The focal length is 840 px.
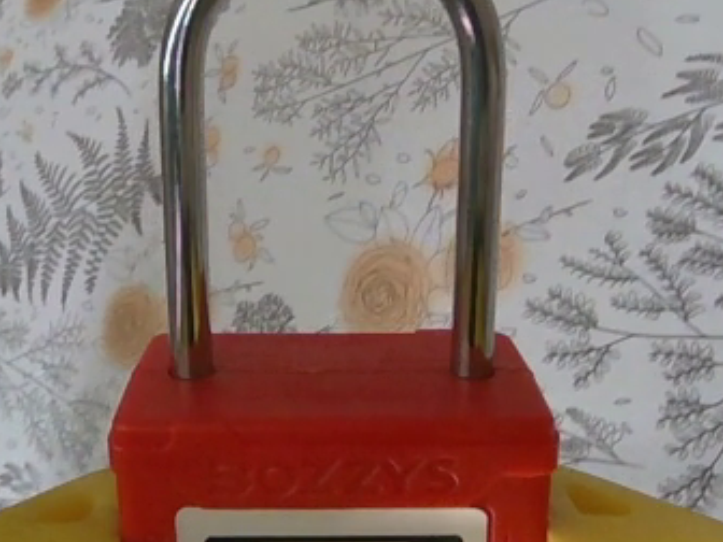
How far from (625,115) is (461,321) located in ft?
0.739

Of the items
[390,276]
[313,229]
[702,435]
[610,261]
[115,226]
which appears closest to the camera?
[702,435]

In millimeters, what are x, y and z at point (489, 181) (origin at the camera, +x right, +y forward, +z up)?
(11, 73, 8)

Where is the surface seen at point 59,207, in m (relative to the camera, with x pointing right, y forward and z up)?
(-0.168, 0.457, 0.035)

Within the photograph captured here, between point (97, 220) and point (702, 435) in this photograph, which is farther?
point (97, 220)

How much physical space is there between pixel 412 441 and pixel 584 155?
0.765 feet

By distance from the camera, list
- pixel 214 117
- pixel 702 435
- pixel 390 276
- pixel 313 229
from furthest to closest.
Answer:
pixel 214 117, pixel 313 229, pixel 390 276, pixel 702 435

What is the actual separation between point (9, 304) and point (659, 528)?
17.79 inches

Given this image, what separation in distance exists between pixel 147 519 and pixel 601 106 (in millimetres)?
248

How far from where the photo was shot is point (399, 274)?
0.324 m

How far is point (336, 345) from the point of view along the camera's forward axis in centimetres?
8.7

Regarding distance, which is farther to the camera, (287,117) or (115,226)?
(115,226)

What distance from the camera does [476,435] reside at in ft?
0.240

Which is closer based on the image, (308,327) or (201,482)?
(201,482)

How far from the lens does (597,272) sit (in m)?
0.281

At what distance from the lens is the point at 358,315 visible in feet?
1.092

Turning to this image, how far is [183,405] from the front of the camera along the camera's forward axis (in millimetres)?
75

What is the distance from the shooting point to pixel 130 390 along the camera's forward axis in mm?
77

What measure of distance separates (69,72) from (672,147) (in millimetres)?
344

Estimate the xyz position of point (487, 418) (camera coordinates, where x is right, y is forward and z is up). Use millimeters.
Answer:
(11, 74, -12)

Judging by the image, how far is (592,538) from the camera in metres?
0.077

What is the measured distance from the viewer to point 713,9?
27.0cm

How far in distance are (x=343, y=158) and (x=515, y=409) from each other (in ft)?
0.918
